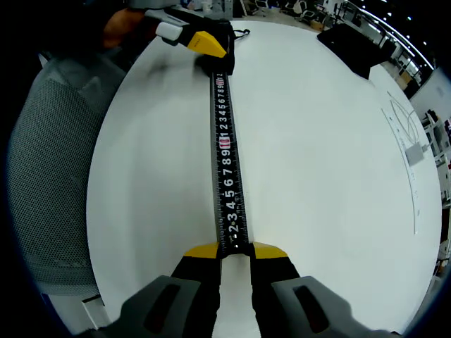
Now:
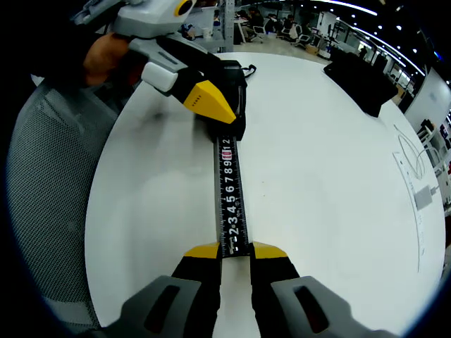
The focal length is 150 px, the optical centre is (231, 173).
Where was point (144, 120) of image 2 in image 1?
[151, 72]
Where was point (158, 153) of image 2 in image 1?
[163, 89]
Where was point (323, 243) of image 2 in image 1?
[305, 154]
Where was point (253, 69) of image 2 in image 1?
[247, 32]
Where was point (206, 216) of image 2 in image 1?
[199, 125]
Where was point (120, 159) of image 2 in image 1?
[130, 100]
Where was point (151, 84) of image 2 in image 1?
[163, 36]
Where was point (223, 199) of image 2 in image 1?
[213, 108]
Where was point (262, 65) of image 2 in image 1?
[257, 30]
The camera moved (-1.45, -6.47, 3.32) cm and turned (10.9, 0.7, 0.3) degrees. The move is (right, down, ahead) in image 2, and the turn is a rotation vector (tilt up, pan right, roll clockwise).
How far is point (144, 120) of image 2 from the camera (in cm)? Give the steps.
Same point in image 1: (151, 72)
Lens distortion: too large to triangulate
Depth by eye: about 21.0 cm
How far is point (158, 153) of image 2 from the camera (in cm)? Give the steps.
Same point in image 1: (163, 89)
Lens distortion: too large to triangulate
Depth by eye: about 17.5 cm
